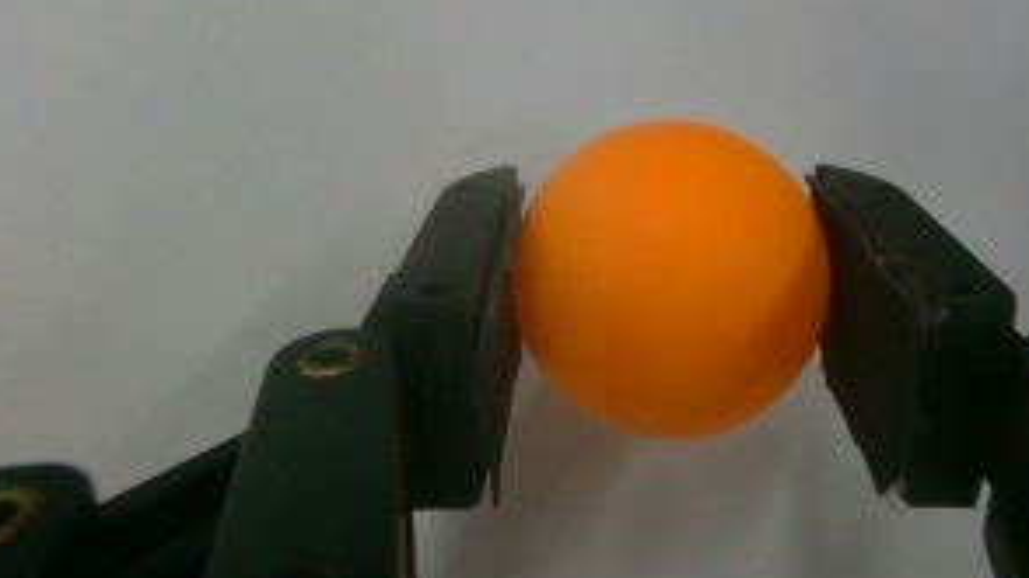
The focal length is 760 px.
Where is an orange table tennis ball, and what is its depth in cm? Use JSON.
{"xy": [670, 257], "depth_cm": 7.1}
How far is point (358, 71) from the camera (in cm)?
16.0
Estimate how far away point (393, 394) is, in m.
0.063
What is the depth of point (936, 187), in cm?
16.7
